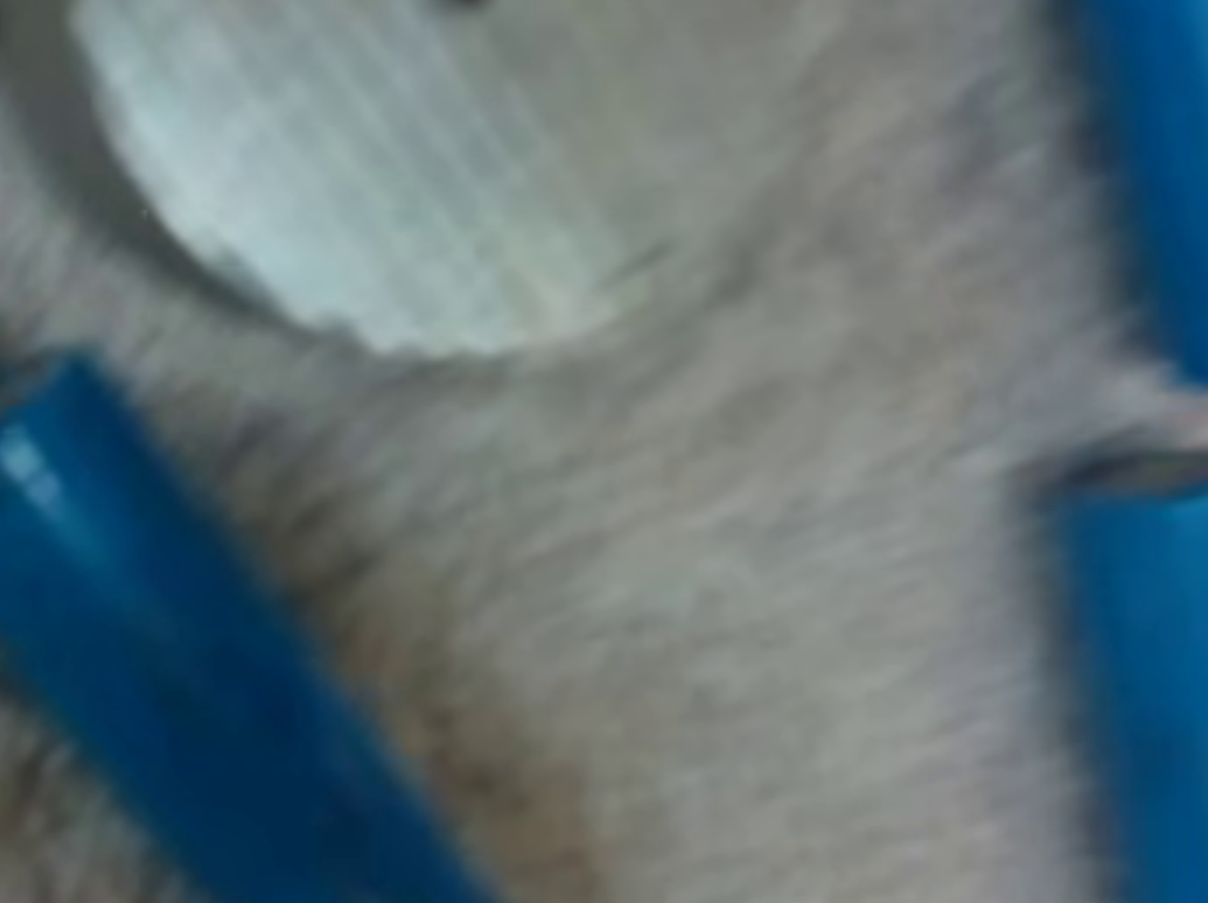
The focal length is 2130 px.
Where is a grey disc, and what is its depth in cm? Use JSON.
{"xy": [432, 43], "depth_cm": 13.2}
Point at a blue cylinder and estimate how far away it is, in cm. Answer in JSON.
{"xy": [1171, 533], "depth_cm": 17.8}
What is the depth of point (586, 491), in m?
0.171
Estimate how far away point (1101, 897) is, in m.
0.198
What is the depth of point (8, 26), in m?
0.145
